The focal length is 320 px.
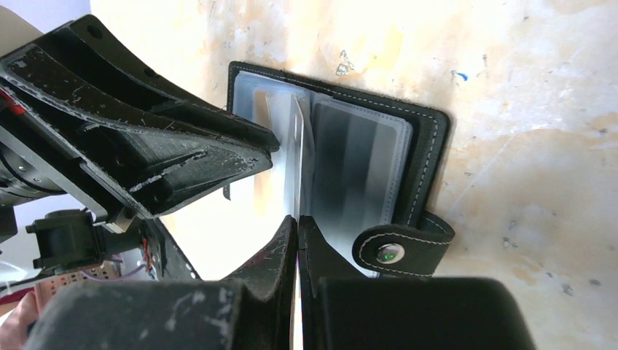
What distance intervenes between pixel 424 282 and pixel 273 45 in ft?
0.605

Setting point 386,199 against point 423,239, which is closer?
point 423,239

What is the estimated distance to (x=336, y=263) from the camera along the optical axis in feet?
0.287

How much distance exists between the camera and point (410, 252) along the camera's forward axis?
4.44 inches

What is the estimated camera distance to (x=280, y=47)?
0.186 meters

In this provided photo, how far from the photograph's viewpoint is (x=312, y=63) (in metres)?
0.168

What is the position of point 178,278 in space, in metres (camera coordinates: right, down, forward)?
(-0.184, 0.142, 0.439)

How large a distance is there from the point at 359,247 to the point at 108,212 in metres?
0.144

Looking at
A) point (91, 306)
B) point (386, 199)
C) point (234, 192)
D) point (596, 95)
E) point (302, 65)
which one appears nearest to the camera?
point (91, 306)

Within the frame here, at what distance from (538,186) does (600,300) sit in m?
0.037

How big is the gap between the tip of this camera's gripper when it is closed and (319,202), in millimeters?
25

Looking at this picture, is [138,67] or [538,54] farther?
[138,67]

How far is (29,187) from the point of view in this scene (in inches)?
7.14

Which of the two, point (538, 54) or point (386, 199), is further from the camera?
point (386, 199)

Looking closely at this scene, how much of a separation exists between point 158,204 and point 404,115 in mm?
146

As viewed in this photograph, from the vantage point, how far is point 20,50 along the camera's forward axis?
0.436ft

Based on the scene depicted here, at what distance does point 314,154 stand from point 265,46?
0.267 ft

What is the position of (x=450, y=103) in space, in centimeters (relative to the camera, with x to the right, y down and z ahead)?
(5.2, -2.8, 11.7)

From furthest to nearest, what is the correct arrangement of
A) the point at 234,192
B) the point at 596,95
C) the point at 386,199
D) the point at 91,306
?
the point at 234,192 → the point at 386,199 → the point at 596,95 → the point at 91,306

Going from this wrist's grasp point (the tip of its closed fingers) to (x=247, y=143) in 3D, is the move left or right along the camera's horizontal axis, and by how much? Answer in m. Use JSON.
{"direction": "left", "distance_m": 0.029}

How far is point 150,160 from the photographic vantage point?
0.173m

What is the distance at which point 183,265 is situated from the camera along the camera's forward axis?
0.415 m

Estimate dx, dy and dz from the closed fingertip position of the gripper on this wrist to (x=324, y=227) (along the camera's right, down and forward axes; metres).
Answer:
(0.012, 0.007, 0.023)

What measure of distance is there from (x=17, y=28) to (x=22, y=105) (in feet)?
0.168

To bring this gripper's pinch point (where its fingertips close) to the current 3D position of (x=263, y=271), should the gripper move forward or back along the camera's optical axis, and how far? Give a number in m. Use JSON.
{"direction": "back", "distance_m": 0.067}

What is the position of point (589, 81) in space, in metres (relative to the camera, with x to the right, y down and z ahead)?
(0.078, -0.027, 0.087)

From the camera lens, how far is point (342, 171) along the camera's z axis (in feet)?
0.504
